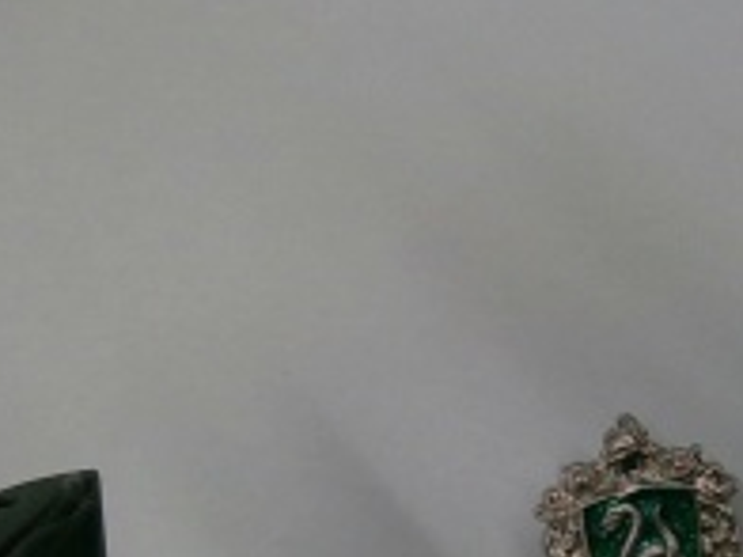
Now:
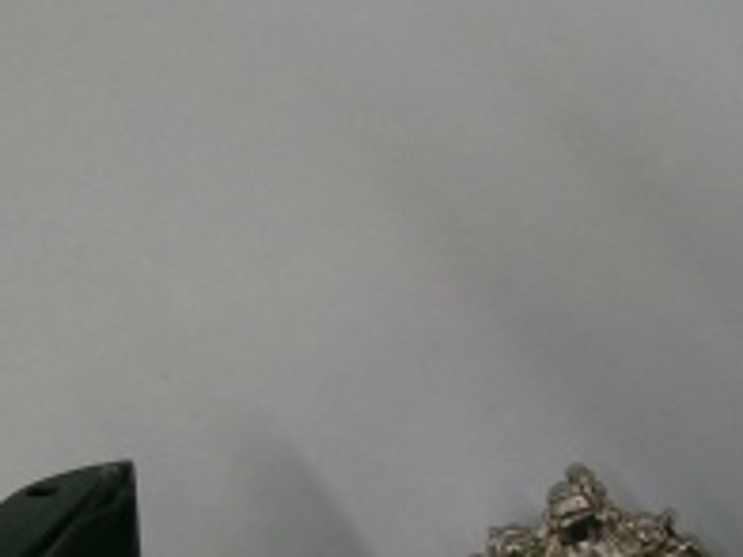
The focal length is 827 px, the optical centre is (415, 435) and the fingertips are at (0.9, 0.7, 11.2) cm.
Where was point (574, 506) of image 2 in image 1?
[624, 443]
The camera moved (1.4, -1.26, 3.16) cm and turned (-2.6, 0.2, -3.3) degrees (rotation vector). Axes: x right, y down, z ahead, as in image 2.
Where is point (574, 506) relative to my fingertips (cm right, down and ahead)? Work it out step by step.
In image 1: (624, 443)
Lens distortion: small
With the camera's turn undone = (624, 443) rotated by (2.6, -0.2, 3.3) degrees = (621, 417)
Shift in y = 417 - 506 = -89 px
Pixels from centre = 417 - 435 = -18 px
Depth = (focal length * move down - pixels from centre * move ahead) / shift = (827 * (-1.26) - (-18) * 3.16) / (-89) = (-1042.02 - (-56.88)) / (-89) = -985.14 / (-89) = 11.1 cm
Right of the camera = (x - centre x) * depth / focal length = (574 - 415) * 11.1 / 827 = 2.1 cm
Down from the camera = (y - centre y) * depth / focal length = (506 - 435) * 11.1 / 827 = 1.0 cm
Offset = (right, down, depth) - fingertips = (2.1, 1.0, 11.1) - (0.9, 0.7, 11.2) = (1.2, 0.3, -0.1) cm
Between the fingers? yes
